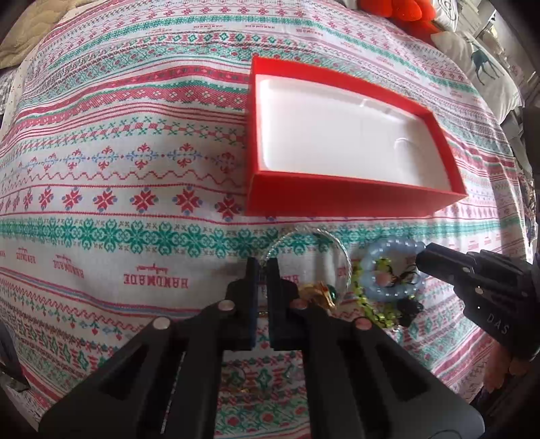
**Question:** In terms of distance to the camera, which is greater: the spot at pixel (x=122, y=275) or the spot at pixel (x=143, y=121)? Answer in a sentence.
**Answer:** Of the spot at pixel (x=122, y=275) and the spot at pixel (x=143, y=121), the one with the larger depth is the spot at pixel (x=143, y=121).

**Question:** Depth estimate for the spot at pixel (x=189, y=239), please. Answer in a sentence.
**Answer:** The spot at pixel (x=189, y=239) has a depth from the camera of 11.0 cm.

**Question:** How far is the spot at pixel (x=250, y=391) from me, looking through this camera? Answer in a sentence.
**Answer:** The depth of the spot at pixel (x=250, y=391) is 9.5 cm.

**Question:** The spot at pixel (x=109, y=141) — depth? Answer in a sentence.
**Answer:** The spot at pixel (x=109, y=141) has a depth from the camera of 11.3 cm.

